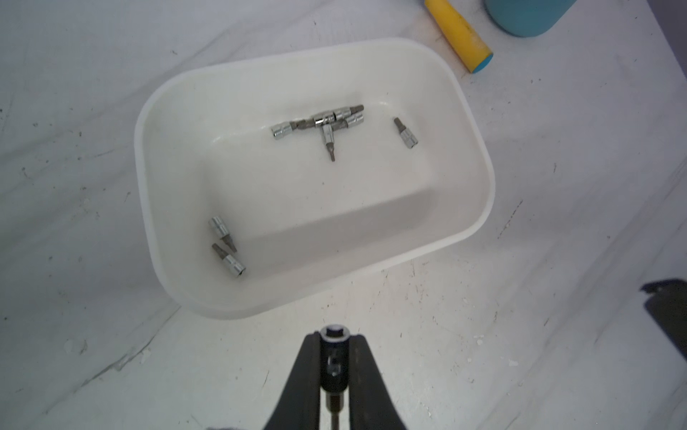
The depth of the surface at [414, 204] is 10 inches.
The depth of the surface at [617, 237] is 11 inches.
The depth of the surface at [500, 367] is 9 inches.
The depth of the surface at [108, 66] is 9 inches.
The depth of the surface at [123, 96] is 9 inches.
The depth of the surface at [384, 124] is 10 inches.
